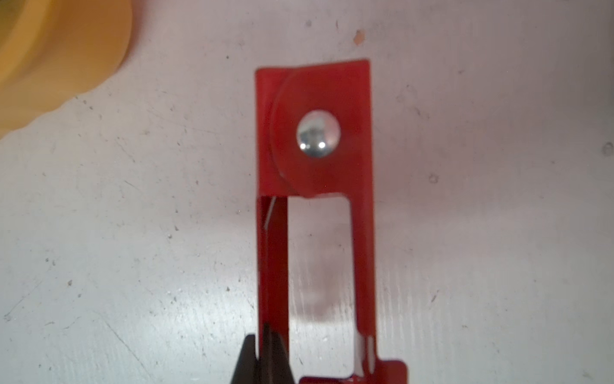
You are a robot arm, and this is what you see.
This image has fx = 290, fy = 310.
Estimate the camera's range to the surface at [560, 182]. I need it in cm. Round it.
roughly 16 cm
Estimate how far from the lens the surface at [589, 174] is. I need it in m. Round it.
roughly 0.16 m
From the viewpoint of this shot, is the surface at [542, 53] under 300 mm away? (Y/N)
Y
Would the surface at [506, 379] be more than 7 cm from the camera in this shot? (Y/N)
Y
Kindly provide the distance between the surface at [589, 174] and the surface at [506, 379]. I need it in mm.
roughly 109 mm
